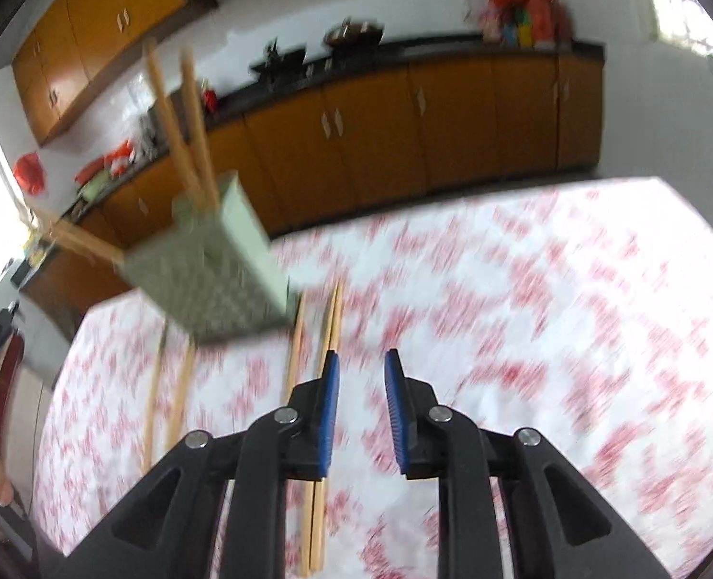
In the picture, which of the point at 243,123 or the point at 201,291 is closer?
the point at 201,291

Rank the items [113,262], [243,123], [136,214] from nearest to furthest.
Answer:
[113,262]
[243,123]
[136,214]

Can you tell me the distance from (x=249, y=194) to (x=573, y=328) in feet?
4.852

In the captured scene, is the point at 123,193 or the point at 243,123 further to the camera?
the point at 123,193

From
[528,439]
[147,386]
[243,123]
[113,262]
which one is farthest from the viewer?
[243,123]

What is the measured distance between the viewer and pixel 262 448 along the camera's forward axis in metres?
0.064

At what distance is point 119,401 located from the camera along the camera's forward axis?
0.894 feet

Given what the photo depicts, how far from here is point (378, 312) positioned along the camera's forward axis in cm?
27.4

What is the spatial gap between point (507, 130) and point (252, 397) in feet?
5.028

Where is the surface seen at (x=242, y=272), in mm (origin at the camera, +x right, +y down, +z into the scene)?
(-93, -13, 227)

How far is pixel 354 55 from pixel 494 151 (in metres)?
0.856

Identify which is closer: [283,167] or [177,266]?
[177,266]

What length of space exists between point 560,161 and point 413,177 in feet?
2.962

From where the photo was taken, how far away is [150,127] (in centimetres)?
141.9

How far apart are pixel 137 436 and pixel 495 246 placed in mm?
458

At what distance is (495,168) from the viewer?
1330 mm

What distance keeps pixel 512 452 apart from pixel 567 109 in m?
1.739

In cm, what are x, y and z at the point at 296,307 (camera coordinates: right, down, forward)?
(-6.2, 1.9, 30.3)

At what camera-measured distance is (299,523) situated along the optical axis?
158 millimetres

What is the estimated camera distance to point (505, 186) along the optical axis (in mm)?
1398

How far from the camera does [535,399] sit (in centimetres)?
17.7

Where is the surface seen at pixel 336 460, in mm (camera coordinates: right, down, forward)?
(-15, 124, 188)

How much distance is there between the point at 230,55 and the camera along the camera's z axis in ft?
4.024
